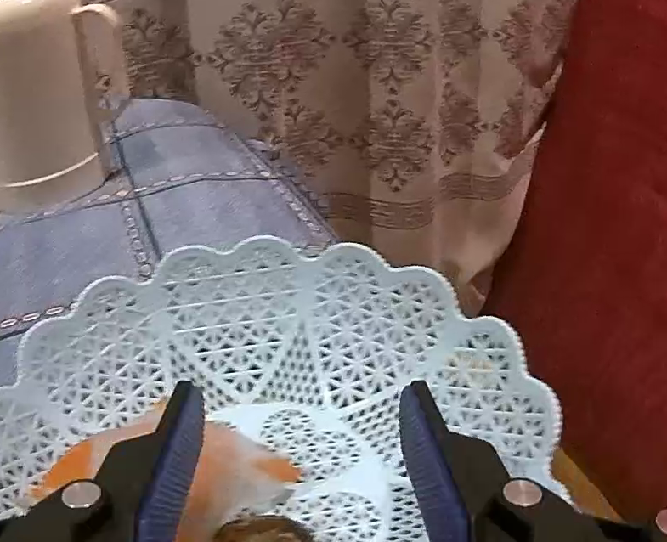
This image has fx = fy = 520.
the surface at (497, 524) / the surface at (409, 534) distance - 125 millimetres.
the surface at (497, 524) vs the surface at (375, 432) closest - The surface at (497, 524).
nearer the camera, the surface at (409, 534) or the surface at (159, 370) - The surface at (409, 534).
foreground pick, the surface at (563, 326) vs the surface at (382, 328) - The surface at (382, 328).
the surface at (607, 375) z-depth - 886 millimetres.
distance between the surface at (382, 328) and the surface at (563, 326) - 859 millimetres.
